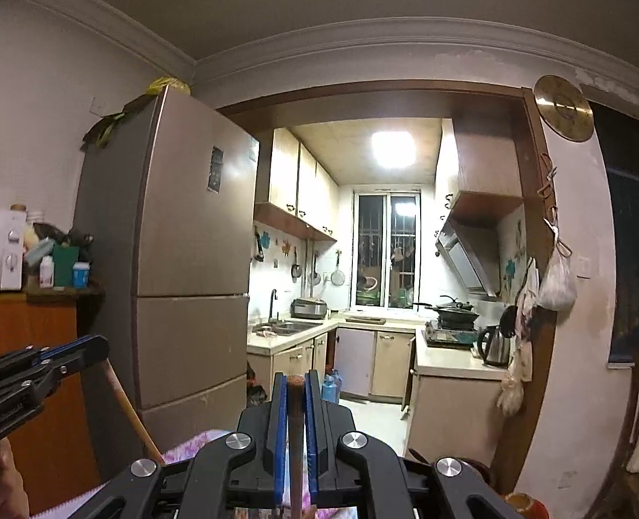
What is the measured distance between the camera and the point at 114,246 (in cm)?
84.2

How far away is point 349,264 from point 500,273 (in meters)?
1.875

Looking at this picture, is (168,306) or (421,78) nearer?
(168,306)

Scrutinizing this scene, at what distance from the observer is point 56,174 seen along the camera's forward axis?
931 millimetres

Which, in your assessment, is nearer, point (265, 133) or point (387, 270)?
point (265, 133)

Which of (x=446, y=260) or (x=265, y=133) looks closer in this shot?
(x=265, y=133)

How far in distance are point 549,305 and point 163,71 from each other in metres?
2.282

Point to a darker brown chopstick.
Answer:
(294, 459)

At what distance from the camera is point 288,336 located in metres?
2.029

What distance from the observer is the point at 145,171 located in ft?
2.631

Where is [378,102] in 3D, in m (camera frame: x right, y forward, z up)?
(0.306, 1.396, 0.792)

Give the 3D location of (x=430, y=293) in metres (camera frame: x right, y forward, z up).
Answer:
(1.216, 3.225, -0.344)

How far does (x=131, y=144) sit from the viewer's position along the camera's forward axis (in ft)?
2.836

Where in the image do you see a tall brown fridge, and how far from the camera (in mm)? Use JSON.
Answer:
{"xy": [173, 268], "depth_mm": 889}

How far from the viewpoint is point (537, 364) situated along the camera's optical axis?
1.024 meters

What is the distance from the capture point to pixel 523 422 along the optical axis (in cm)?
102.8

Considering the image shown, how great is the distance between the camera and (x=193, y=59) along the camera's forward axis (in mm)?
1570

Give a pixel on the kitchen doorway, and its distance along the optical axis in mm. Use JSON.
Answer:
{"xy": [375, 308], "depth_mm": 3471}

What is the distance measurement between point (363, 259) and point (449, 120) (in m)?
2.188

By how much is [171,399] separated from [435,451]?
1.323 m
